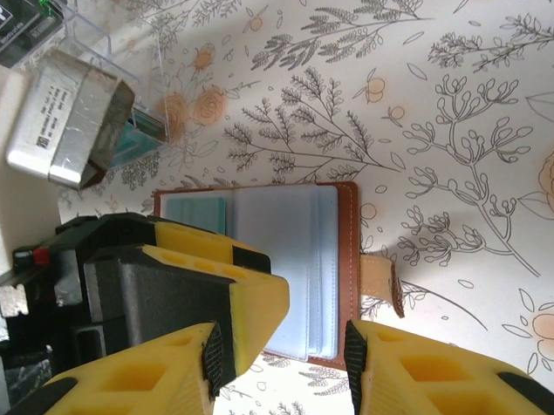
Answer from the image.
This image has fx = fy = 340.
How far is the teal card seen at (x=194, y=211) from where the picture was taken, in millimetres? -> It's roughly 236mm from the lens.
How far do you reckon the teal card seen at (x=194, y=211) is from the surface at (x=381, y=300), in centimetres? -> 13.4cm
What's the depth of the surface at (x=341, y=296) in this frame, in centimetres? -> The surface at (x=341, y=296) sits about 18.8cm away.
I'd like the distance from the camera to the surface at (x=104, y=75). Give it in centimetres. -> I'd estimate 11.6cm.
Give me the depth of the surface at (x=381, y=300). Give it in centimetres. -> Depth: 18.0cm.
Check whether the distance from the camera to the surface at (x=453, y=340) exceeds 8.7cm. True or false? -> True.
